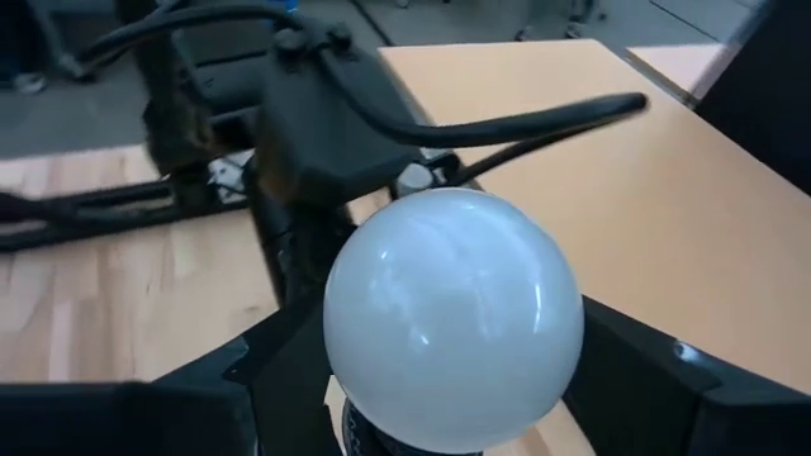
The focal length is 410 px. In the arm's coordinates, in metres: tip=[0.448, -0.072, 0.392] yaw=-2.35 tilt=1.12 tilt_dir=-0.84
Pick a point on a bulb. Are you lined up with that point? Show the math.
Bulb: pixel (453, 316)
Going straight down, the gripper lands at: (447, 300)
Gap right in the image ≈ -0.004 m
Gap up in the image ≈ -0.018 m
Image right, in the arm's axes = (cos(yaw), sin(yaw)) = (cos(-2.35), sin(-2.35)) = (-0.703, -0.711)
Image up, in the arm's axes = (-sin(yaw), cos(yaw)) = (0.711, -0.703)
Move = gap right * image right + gap up * image up = -0.004 * (-0.703, -0.711) + (-0.018) * (0.711, -0.703) = (-0.010, 0.015) m
Target = tip + move = (0.448, -0.072) + (-0.010, 0.015) = (0.438, -0.057) m
Distance to move = sqrt((-0.010)^2 + 0.015^2) = 0.018 m
Lined up (within 0.02 m)? 0.018 < 0.02, so yes
